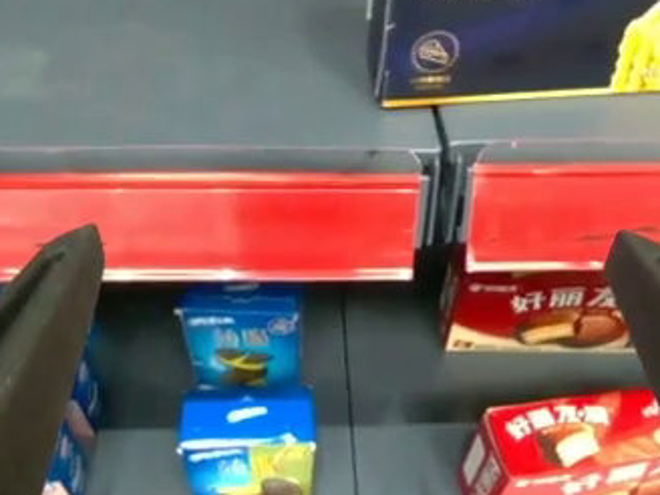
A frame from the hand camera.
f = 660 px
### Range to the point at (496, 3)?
218 mm

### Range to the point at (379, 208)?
227 mm

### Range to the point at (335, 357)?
647 mm

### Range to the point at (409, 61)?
231 mm

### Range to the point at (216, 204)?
224 mm

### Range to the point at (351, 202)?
226 mm

